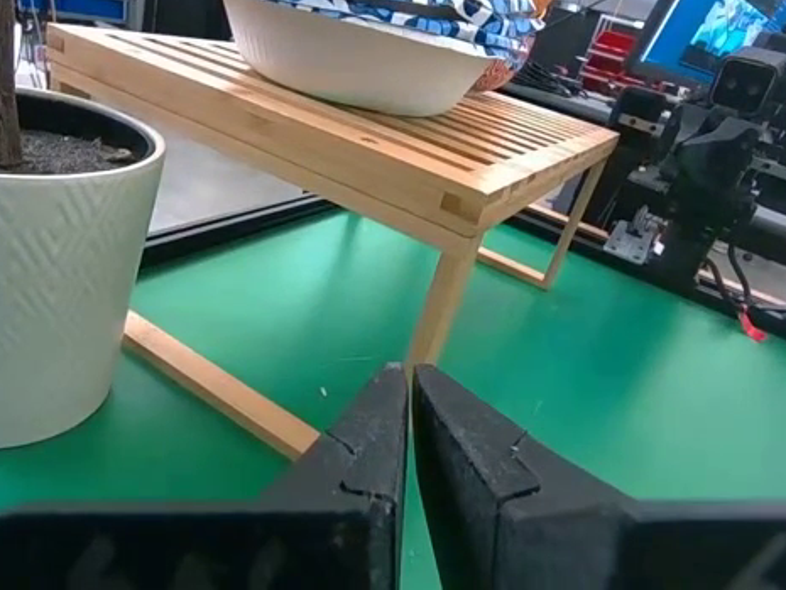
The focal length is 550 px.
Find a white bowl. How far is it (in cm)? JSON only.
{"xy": [345, 63], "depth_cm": 24.1}
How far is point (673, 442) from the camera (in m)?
0.393
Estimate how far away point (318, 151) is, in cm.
22.4
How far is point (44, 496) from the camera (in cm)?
24.7
